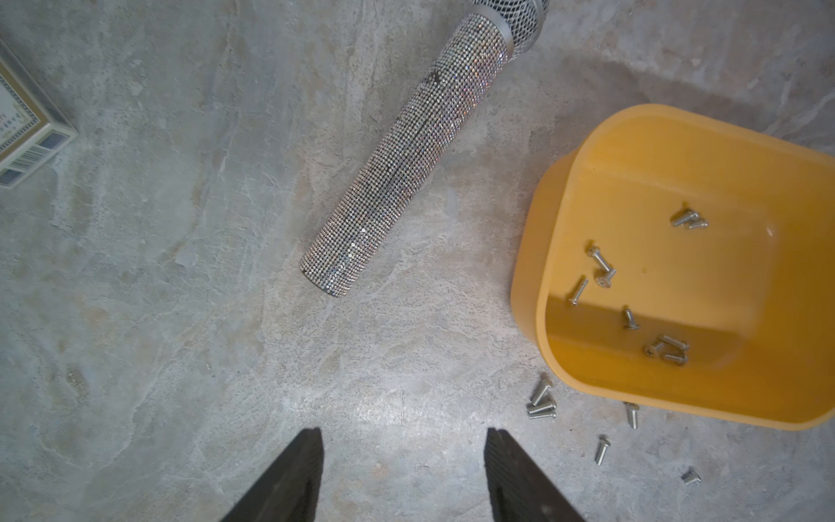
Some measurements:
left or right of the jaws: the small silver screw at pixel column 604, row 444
right
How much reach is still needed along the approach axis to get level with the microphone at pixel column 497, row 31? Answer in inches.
6.0
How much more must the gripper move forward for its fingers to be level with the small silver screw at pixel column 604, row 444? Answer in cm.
10.2
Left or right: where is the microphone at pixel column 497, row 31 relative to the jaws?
right
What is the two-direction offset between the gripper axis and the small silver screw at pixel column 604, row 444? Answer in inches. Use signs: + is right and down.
(6.8, 6.1)
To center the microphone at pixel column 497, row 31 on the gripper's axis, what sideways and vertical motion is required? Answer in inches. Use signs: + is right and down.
(2.1, -5.1)
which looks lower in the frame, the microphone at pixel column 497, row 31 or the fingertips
the fingertips
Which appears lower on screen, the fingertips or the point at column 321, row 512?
the point at column 321, row 512
